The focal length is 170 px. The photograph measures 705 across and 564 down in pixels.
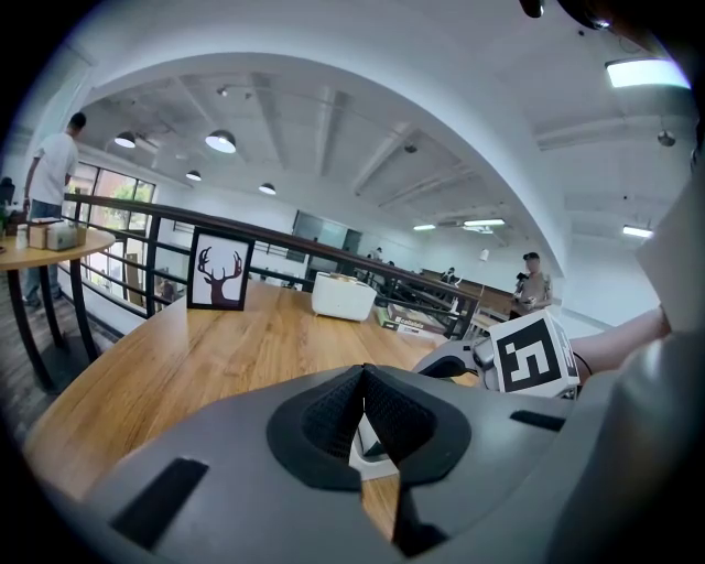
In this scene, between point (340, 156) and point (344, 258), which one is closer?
point (344, 258)

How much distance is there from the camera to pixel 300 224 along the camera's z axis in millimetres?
5488

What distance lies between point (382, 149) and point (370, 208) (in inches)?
99.38

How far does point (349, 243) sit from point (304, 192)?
2.396 meters

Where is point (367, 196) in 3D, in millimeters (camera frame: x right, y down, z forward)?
(338, -3004, 5498)

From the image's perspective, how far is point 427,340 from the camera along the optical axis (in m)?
0.623

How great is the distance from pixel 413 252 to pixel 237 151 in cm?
700.3

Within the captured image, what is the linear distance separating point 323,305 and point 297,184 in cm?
592.7

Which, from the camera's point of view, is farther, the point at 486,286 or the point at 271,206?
the point at 271,206

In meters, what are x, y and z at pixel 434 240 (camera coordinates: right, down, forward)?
(2.935, -1.570, 5.957)

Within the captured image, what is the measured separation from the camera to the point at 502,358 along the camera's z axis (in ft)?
0.391

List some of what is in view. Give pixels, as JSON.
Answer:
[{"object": "white holder", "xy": [370, 463]}]

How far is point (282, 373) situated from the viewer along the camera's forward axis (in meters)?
0.263

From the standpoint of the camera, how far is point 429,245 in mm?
6091

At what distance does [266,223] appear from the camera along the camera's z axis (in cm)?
511.2

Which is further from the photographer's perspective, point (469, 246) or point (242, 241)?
point (469, 246)

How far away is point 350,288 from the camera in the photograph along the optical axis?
22.00 inches

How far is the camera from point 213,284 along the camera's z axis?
33.8 cm
